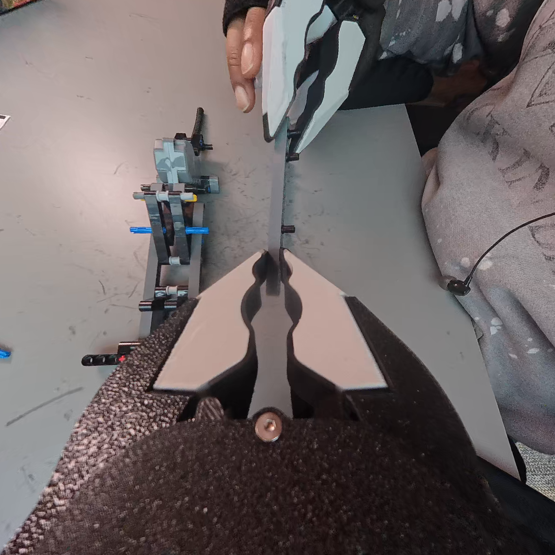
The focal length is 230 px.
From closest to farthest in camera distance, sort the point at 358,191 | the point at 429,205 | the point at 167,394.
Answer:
the point at 167,394 < the point at 429,205 < the point at 358,191

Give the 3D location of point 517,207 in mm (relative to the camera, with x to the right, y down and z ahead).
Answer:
(184, -54, 178)

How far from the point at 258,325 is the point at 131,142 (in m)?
0.234

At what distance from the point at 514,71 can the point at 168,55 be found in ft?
1.243

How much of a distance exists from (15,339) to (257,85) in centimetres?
25.3

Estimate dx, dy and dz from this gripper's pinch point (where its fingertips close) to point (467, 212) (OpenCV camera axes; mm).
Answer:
(155, -38, 37)

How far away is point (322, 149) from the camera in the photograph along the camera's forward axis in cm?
25.9

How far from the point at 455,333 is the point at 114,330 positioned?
0.266 meters

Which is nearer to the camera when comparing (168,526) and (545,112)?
(168,526)

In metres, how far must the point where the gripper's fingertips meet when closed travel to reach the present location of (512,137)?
0.213

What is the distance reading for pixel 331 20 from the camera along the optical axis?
168mm

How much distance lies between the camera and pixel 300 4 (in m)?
0.136

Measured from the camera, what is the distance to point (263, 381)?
0.167 metres

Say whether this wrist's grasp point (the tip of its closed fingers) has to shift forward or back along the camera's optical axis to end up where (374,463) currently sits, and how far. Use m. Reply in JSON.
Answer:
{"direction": "back", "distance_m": 0.106}

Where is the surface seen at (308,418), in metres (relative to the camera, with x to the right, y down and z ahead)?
(0.021, 0.097, 0.161)

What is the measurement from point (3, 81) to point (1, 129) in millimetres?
80

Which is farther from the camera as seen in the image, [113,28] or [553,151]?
[113,28]

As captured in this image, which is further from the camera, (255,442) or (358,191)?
(358,191)

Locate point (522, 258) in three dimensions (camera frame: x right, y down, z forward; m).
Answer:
(0.173, -0.014, 0.165)

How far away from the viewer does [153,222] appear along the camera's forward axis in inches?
6.54

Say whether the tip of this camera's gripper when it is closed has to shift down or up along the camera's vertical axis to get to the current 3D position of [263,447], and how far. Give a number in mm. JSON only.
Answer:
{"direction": "down", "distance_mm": 50}

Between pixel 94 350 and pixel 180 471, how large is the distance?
167 mm

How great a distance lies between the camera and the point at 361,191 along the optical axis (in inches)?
9.44

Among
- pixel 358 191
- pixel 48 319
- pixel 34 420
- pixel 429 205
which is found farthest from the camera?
pixel 358 191

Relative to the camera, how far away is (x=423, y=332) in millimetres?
189

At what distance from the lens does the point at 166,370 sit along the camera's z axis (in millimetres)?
68

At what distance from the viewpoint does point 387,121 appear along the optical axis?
0.930ft
